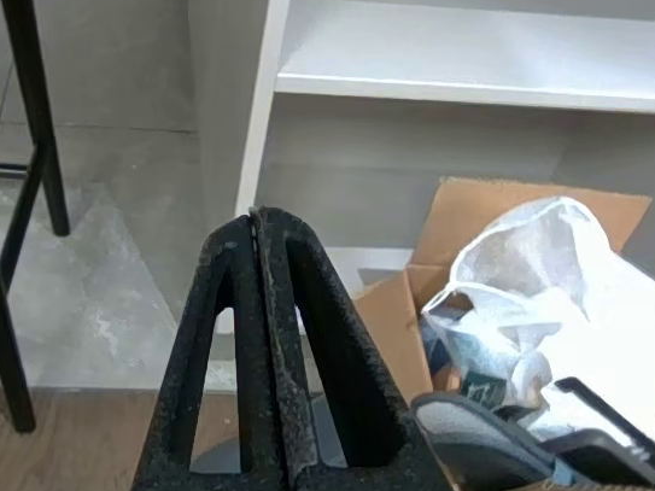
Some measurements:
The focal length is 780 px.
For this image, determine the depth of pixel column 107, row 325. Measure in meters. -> 1.079
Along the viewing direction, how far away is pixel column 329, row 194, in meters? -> 1.207
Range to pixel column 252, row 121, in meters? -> 0.778
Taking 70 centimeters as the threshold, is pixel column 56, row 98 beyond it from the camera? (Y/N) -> Y
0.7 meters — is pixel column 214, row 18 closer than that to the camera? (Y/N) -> N
